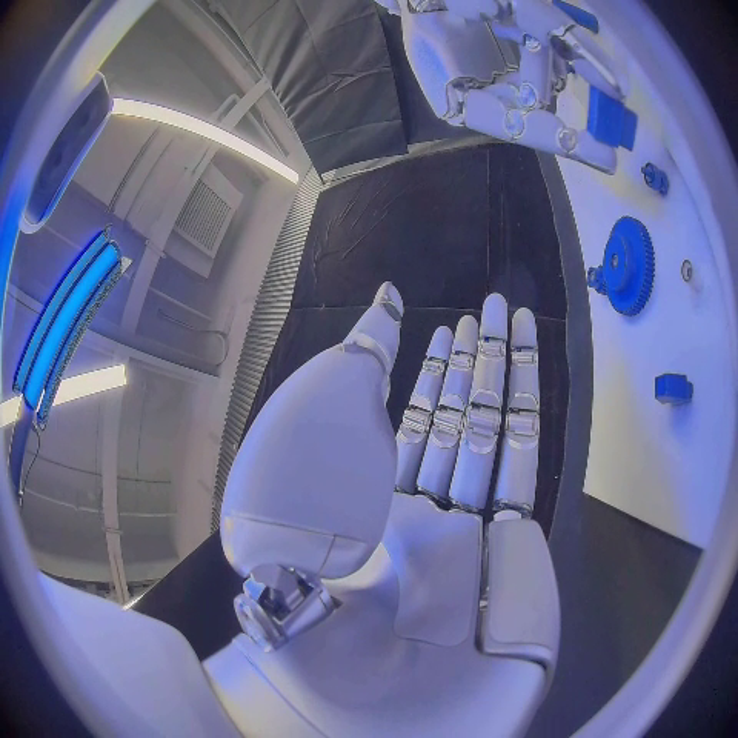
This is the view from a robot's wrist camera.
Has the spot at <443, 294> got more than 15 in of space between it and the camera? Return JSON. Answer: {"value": true}
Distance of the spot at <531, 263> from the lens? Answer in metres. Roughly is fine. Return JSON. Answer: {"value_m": 0.57}
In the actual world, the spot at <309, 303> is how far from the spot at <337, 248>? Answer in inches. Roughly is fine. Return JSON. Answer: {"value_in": 12}
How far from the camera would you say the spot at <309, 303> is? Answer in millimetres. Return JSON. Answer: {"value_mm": 1127}
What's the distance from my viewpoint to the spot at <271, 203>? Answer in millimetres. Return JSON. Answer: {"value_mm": 1778}
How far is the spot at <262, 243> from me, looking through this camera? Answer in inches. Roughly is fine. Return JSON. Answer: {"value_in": 65}
